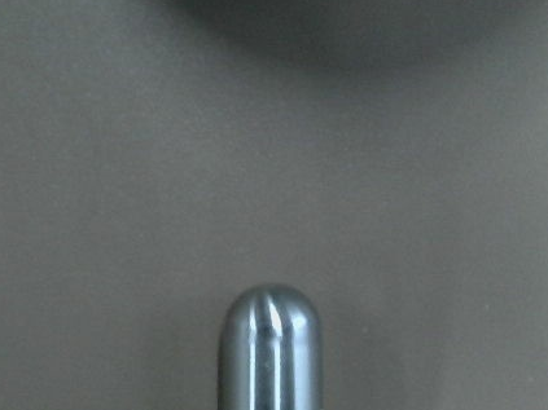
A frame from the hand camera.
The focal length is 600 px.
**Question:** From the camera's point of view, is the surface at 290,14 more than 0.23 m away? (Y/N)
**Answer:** N.

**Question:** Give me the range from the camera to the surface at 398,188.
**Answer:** About 0.165 m.

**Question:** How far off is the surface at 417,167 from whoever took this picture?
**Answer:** About 0.166 m.

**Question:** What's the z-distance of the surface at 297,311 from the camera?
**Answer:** About 0.160 m.

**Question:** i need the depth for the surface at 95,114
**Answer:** About 0.156 m.

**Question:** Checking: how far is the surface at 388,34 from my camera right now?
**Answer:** About 0.165 m.

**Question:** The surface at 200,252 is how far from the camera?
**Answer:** About 0.159 m.

